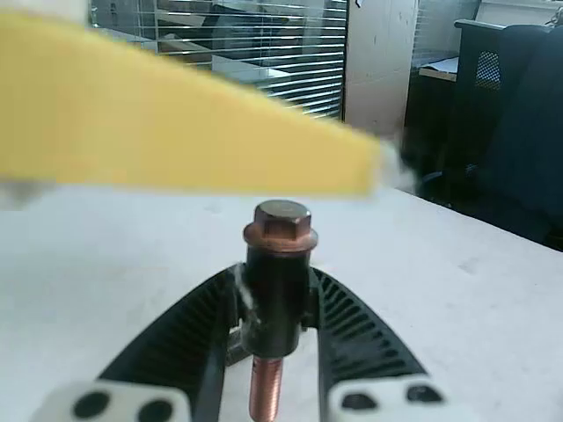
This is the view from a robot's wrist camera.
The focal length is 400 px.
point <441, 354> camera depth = 269 mm
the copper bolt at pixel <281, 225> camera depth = 115 mm
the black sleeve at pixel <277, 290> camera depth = 118 mm
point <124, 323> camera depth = 263 mm
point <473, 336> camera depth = 286 mm
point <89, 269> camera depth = 305 mm
